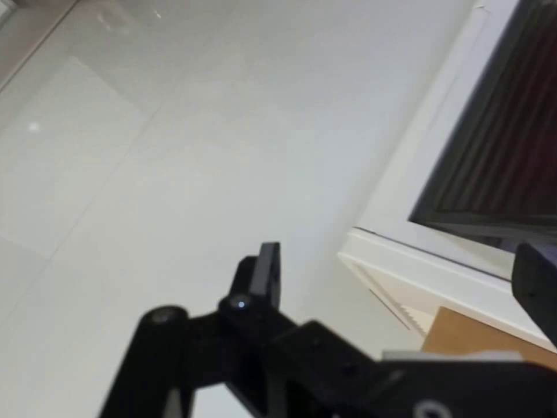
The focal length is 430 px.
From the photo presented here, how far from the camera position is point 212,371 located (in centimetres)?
11.5

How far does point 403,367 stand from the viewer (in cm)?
9.0

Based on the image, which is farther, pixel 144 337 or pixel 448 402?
pixel 144 337

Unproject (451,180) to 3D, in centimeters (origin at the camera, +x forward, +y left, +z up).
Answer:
(25.8, -10.8, 1.8)

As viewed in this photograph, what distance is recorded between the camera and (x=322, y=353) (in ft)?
0.291

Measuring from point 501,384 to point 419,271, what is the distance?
160mm

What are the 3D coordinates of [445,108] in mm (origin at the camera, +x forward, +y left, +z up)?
(282, -114, 69)

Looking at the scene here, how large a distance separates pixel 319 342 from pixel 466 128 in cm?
22.9

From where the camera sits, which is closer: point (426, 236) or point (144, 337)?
point (144, 337)

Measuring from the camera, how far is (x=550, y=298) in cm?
13.0

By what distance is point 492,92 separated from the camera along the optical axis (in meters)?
0.283

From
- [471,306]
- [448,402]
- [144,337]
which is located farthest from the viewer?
[471,306]

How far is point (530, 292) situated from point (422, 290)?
0.328ft

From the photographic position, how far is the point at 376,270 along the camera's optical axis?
261 millimetres

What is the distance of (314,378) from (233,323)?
0.105 ft

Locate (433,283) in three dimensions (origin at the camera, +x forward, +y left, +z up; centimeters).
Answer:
(23.4, -8.8, -4.2)

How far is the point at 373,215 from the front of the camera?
275 mm

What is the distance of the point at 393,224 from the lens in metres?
0.263

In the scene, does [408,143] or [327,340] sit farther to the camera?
[408,143]

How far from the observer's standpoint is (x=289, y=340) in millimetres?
93

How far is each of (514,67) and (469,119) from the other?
0.055 meters

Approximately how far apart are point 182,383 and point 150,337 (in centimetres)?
1.5

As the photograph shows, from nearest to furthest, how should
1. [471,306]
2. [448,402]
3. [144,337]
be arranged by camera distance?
1. [448,402]
2. [144,337]
3. [471,306]
